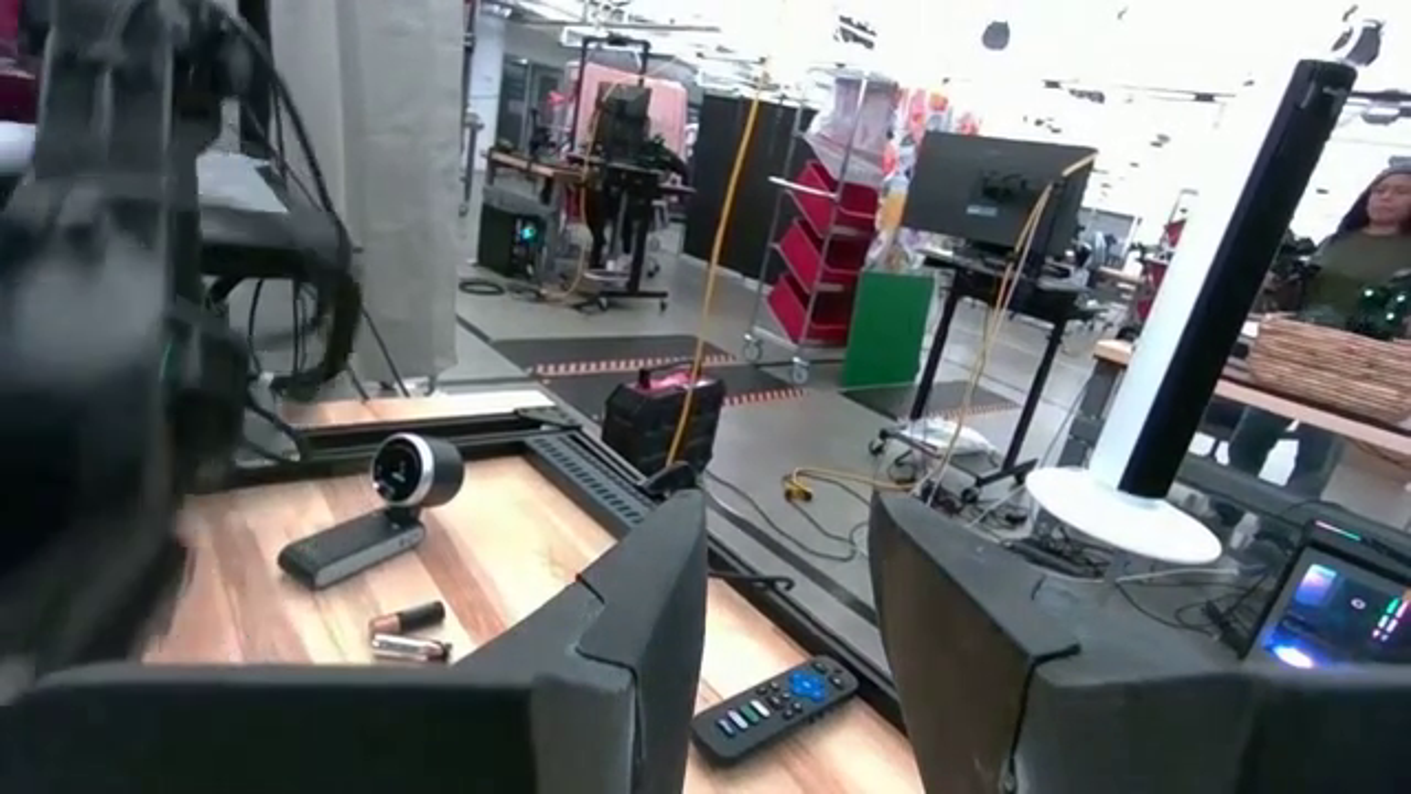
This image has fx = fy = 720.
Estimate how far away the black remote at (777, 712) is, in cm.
47.2
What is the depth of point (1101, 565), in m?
2.832
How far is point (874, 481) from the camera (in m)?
3.255
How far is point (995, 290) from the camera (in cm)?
299.2
